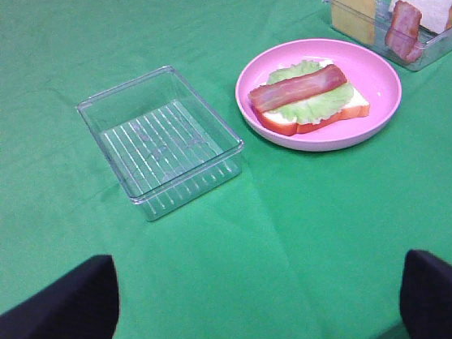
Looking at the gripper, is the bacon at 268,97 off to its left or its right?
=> right
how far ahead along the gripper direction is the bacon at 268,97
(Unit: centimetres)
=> 41.3
